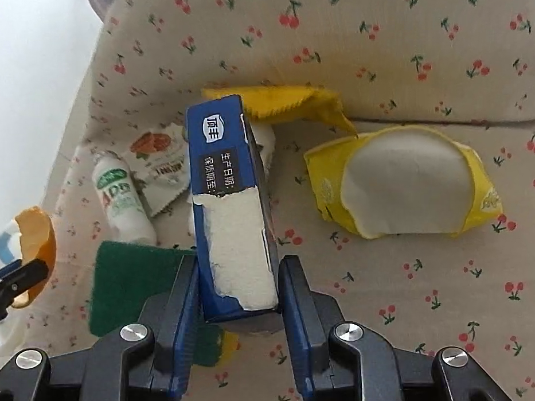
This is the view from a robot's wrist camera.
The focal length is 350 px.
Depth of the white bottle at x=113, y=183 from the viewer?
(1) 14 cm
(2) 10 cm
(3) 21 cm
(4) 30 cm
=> (4) 30 cm
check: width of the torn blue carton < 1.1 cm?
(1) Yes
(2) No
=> (2) No
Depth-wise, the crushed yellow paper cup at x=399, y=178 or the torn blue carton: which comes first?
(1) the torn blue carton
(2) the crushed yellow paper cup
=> (1) the torn blue carton
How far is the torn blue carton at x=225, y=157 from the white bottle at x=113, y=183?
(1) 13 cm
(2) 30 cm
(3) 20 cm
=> (3) 20 cm
